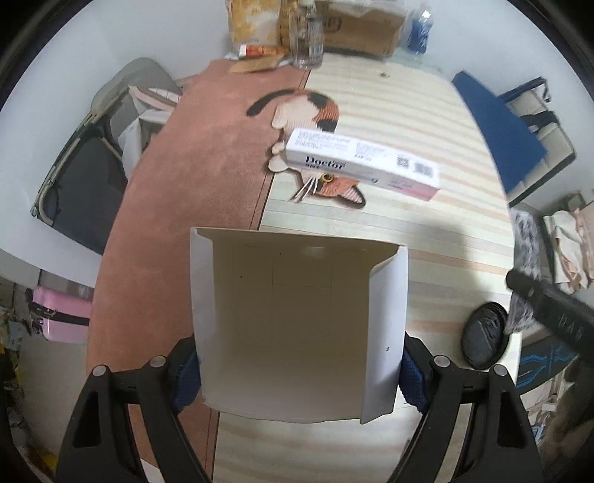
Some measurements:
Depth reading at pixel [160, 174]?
about 33.8 centimetres
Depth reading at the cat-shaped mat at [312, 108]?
about 37.5 centimetres
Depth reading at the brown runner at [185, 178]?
about 33.1 centimetres
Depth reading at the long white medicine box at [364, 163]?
about 29.0 centimetres
